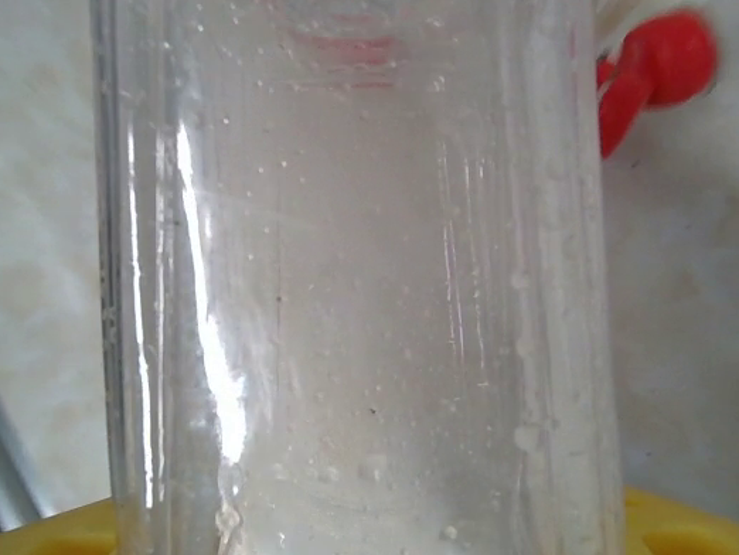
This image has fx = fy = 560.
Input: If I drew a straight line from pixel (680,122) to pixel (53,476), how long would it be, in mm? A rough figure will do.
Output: 280 millimeters
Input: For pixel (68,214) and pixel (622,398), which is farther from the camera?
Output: pixel (68,214)
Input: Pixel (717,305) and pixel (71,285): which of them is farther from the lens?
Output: pixel (71,285)
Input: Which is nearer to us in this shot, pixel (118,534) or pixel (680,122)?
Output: pixel (118,534)
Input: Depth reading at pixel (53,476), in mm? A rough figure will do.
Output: 210 millimeters
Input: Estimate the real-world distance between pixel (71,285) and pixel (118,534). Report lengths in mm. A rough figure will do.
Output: 189 millimeters
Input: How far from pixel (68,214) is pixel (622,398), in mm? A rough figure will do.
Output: 235 millimeters
